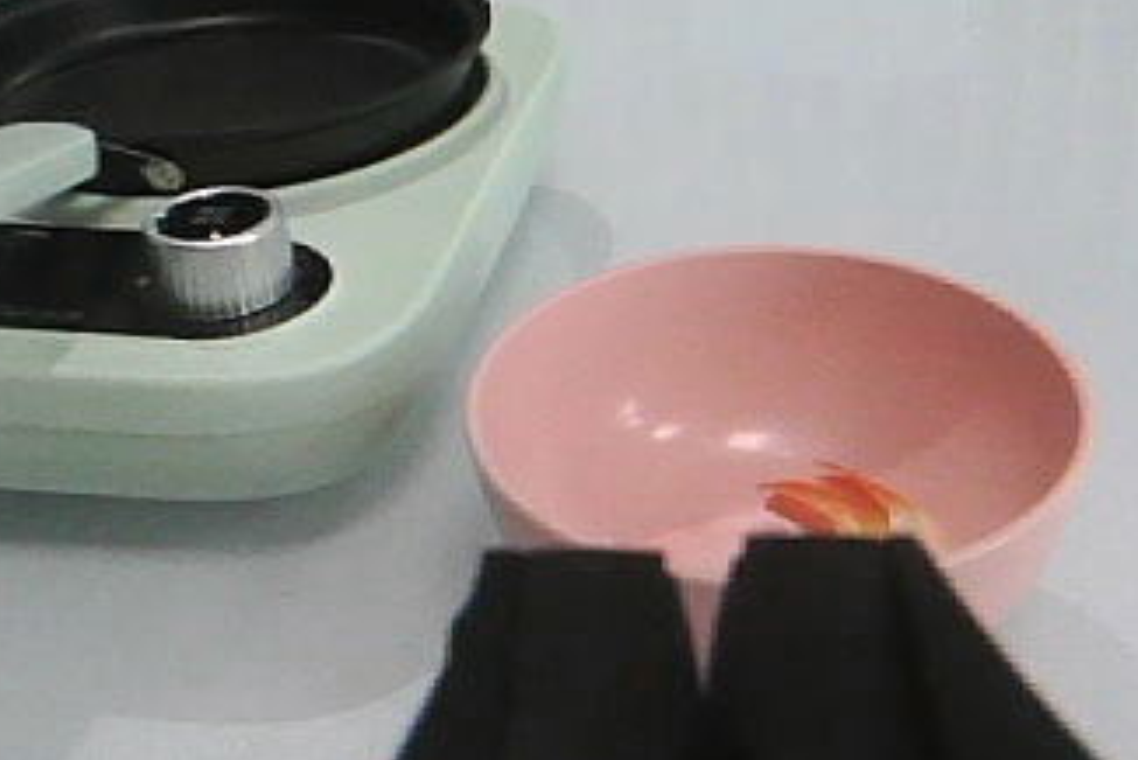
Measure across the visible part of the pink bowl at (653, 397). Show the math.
Actual span ≈ 12.7 cm
Edge pixels: (479, 463), (1087, 419)
Apparent span = √((1087 − 479)² + (463 − 419)²) = 610 px
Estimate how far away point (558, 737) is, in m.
0.091
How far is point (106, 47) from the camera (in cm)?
56.1
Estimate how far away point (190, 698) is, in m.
0.370
